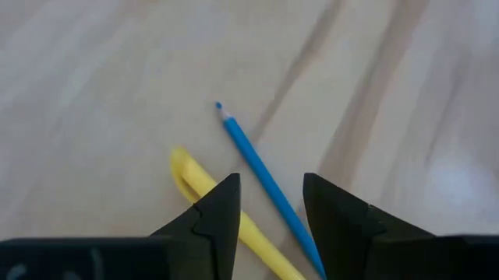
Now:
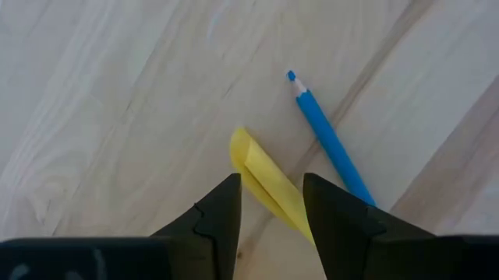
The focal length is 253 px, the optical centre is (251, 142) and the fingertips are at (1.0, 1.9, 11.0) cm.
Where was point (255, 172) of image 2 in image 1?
[192, 183]
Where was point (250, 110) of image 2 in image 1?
[184, 132]
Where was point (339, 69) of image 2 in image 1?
[253, 102]
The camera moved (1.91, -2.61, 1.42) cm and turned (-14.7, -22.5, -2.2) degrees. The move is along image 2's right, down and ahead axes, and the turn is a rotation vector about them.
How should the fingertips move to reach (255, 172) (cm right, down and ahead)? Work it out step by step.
In image 1: (192, 183)
Lens distortion: small
With the camera's turn undone = (192, 183) rotated by (14.7, 22.5, 2.2) degrees = (293, 116)
Disparity in y = 116 - 172 = -56 px
Pixels from centre = 116 - 142 = -26 px
Depth = (focal length × move down - pixels from centre × move ahead) / disparity = (253 × (-2.61) - (-26) × 1.42) / (-56) = (-660.33 - (-36.92)) / (-56) = -623.41 / (-56) = 11.1 cm
Right of the camera = (x - centre x) × depth / focal length = (255 - 251) × 11.1 / 253 = 0.2 cm
Down from the camera = (y - centre y) × depth / focal length = (172 - 142) × 11.1 / 253 = 1.3 cm
From the fingertips = (right, down, depth) - fingertips = (0.2, 1.3, 11.1) - (1.0, 1.9, 11.0) = (-0.8, -0.6, 0.1) cm
If I closed now, would that point be between the fingertips? yes
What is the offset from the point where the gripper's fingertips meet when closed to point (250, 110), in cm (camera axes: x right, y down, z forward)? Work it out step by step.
In image 1: (184, 132)
Lens distortion: small
With the camera's turn undone = (184, 132) rotated by (14.7, 22.5, 2.2) degrees = (287, 64)
Disparity in y = 64 - 110 = -46 px
Pixels from centre = 64 - 142 = -78 px
Depth = (focal length × move down - pixels from centre × move ahead) / disparity = (253 × (-2.61) - (-78) × 1.42) / (-46) = (-660.33 - (-110.76)) / (-46) = -549.57 / (-46) = 11.9 cm
Right of the camera = (x - centre x) × depth / focal length = (250 - 251) × 11.9 / 253 = 0.0 cm
Down from the camera = (y - centre y) × depth / focal length = (110 - 142) × 11.9 / 253 = -1.5 cm
From the fingertips = (right, down, depth) - fingertips = (0.0, -1.5, 11.9) - (1.0, 1.9, 11.0) = (-1.0, -3.4, 0.9) cm
If I closed now, would that point be between the fingertips? no
